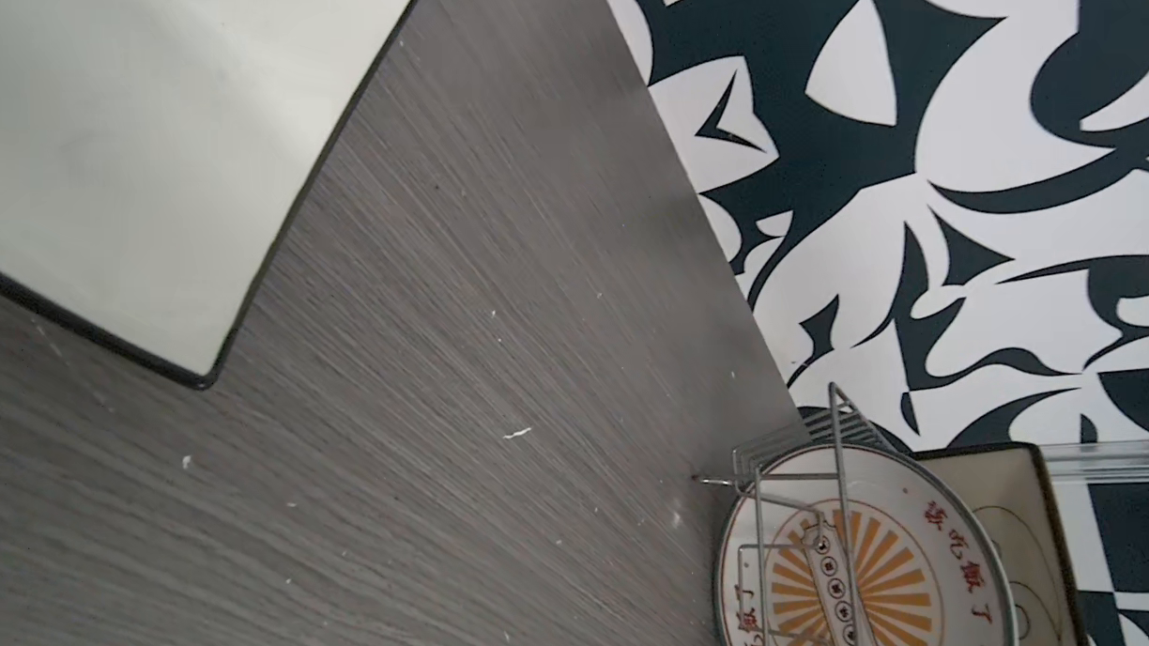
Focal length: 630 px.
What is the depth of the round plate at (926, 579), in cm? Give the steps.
Physical size ≈ 18.5 cm
Edges: (718, 587), (1008, 596)
Apparent size = √((1008 - 718)² + (596 - 587)²) = 290 px
Distance = focal length × physical size / apparent size = 630 × 18.5 / 290 = 40.2 cm
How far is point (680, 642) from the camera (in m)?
0.43
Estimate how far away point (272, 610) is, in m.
0.20
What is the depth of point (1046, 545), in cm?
41.2
